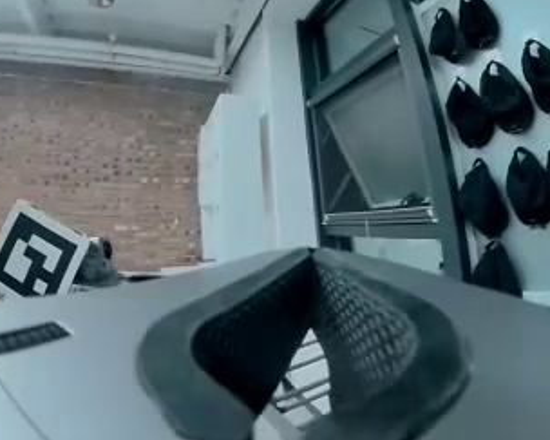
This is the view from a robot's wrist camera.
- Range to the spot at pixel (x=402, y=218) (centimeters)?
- about 115.4 cm
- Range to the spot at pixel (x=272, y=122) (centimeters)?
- about 167.0 cm
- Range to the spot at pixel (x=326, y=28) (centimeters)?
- about 170.2 cm
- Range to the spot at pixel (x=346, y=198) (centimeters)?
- about 180.2 cm
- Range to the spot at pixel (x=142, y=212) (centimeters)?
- about 248.1 cm
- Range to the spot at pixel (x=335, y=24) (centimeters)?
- about 159.5 cm
